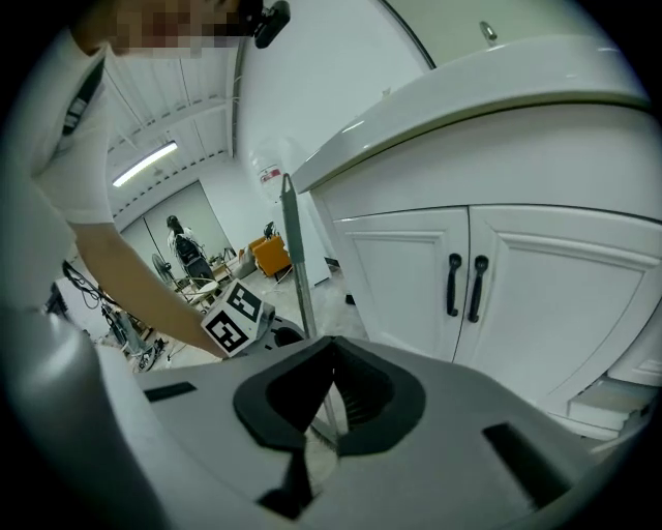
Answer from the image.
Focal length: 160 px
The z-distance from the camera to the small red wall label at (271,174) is 120.8 centimetres.
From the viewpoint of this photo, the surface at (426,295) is 27.2 centimetres away.
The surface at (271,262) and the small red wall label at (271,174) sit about 107.2 centimetres from each other.
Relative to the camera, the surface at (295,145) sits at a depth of 113.8 centimetres.
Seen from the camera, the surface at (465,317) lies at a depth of 21.4 centimetres.
